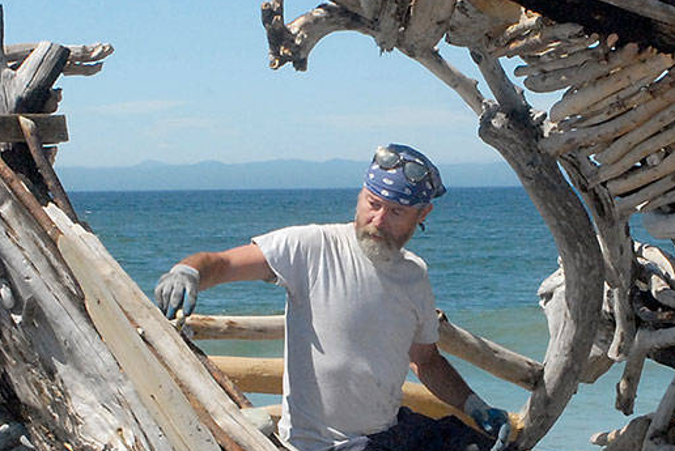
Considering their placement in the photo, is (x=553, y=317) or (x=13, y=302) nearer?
(x=13, y=302)

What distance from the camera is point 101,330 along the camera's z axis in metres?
3.96

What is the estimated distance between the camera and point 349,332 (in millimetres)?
4481

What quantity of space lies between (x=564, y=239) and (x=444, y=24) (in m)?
1.33

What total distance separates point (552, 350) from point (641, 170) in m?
1.24

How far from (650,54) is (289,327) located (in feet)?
5.56

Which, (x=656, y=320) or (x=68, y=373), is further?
(x=656, y=320)

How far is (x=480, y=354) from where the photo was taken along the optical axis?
237 inches

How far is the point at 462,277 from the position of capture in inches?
1111

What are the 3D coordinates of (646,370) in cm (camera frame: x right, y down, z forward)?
(399, 186, 1572)

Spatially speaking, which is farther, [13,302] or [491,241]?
[491,241]

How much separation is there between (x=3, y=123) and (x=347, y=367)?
149 cm

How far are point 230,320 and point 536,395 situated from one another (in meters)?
1.52

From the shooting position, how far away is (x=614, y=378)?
14654mm

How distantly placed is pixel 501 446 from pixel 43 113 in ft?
7.74

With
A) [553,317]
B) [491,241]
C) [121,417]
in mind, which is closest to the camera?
[121,417]

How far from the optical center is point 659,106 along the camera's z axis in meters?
4.59

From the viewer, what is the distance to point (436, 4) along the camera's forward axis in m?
4.39

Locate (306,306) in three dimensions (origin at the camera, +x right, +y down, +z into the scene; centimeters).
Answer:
(-11, 29, 447)

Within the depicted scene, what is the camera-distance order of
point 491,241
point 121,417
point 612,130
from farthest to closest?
point 491,241 → point 612,130 → point 121,417

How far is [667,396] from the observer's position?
503cm

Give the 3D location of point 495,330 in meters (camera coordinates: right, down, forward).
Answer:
(2.66, 1.75, 20.60)

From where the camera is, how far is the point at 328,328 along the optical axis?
4.47 m
